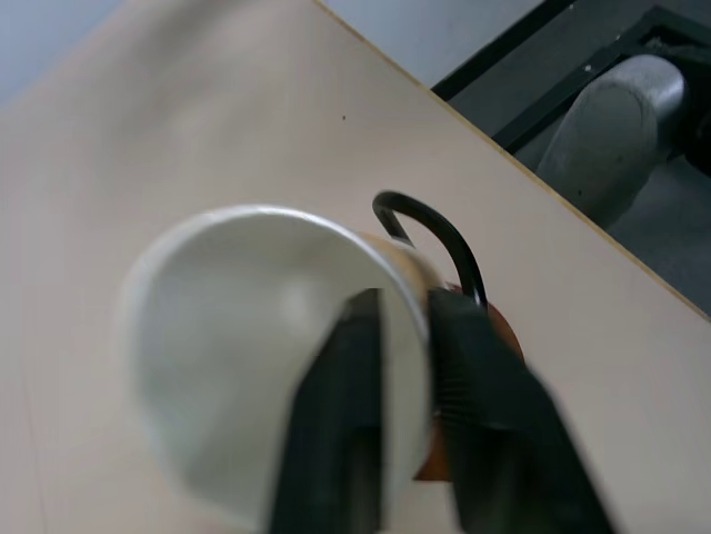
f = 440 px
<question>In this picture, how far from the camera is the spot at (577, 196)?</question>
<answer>40.4 centimeters</answer>
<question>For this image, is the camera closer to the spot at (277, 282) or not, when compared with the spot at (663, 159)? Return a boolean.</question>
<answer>true</answer>
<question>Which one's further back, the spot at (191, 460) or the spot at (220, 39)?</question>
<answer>the spot at (220, 39)</answer>
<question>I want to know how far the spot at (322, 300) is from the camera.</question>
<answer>13.6 centimeters</answer>
